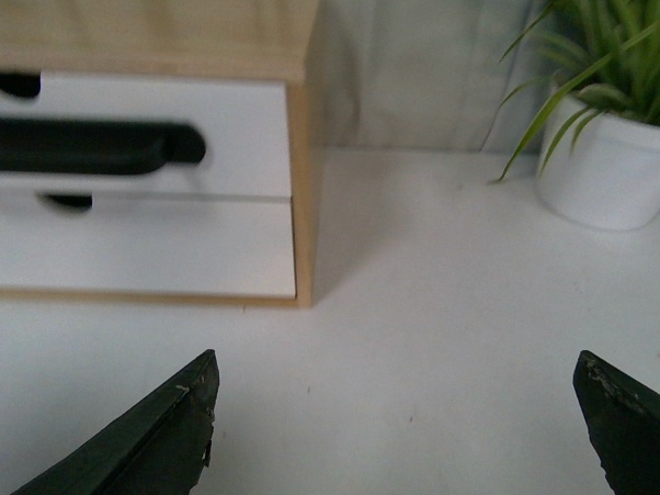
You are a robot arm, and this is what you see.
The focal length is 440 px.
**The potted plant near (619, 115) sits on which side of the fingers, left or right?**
Right, I think.

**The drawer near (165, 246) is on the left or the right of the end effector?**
Pretty sure it's left.

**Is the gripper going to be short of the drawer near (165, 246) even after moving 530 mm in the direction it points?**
No

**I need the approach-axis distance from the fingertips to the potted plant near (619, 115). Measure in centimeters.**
35.1 cm ahead.

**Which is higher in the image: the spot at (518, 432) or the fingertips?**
The fingertips are higher in the image.

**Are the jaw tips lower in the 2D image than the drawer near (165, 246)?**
Yes.

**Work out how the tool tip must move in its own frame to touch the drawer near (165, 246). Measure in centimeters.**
Go 15.1 cm to the left, 8.6 cm down and 21.9 cm forward.

